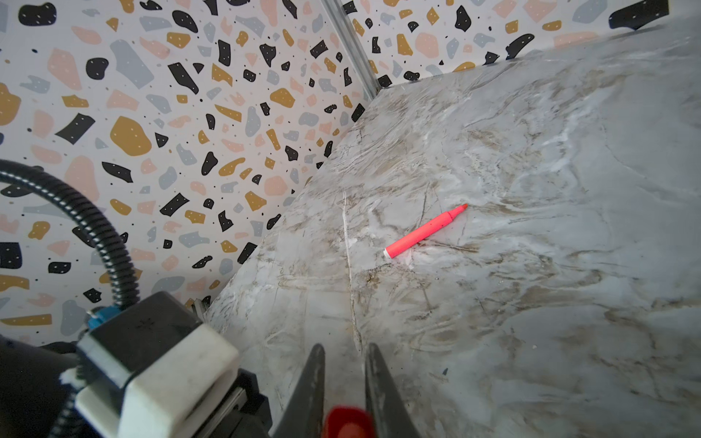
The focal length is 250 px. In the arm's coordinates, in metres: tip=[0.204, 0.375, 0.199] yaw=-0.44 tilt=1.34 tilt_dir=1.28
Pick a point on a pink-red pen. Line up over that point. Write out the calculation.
Pink-red pen: pixel (424, 231)
Where the gripper would land: (465, 434)
Error right in the picture ≈ 0.022 m (measured parallel to the ground, though from here the point appears left of the landing spot)
Error up in the picture ≈ 0.191 m
Picture right, in the arm's axes = (cos(yaw), sin(yaw)) = (cos(-0.44), sin(-0.44)) = (0.905, -0.426)
Picture up, in the arm's axes = (-sin(yaw), cos(yaw)) = (0.426, 0.905)
Move = error right × picture right + error up × picture up = 0.022 × (0.905, -0.426) + 0.191 × (0.426, 0.905) = (0.101, 0.163) m
Goal = tip + move = (0.204, 0.375) + (0.101, 0.163) = (0.305, 0.538) m
Distance to move = √(0.101² + 0.163²) = 0.192 m
Lined up before the move (within 0.02 m)? 0.192 ≥ 0.02, so no
